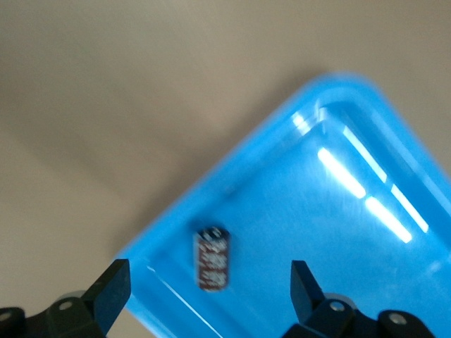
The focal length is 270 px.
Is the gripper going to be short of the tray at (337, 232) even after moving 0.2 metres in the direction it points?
no
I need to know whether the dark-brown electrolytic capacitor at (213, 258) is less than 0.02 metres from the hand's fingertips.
no
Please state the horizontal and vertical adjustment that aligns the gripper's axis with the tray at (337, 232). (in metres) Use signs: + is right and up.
0.104, 0.004
